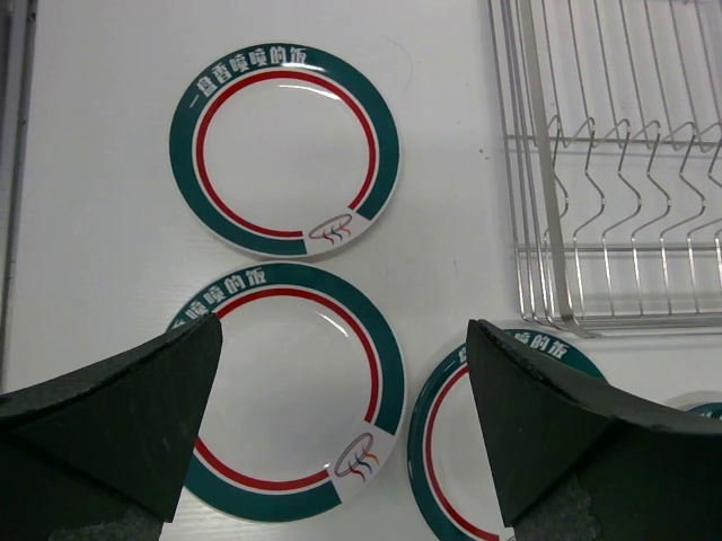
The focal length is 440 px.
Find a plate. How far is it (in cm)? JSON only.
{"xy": [307, 402], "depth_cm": 36.4}
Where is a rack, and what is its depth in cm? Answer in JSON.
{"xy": [610, 89], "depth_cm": 45.5}
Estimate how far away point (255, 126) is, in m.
0.40
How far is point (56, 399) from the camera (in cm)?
7.7
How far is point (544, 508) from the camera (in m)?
0.09
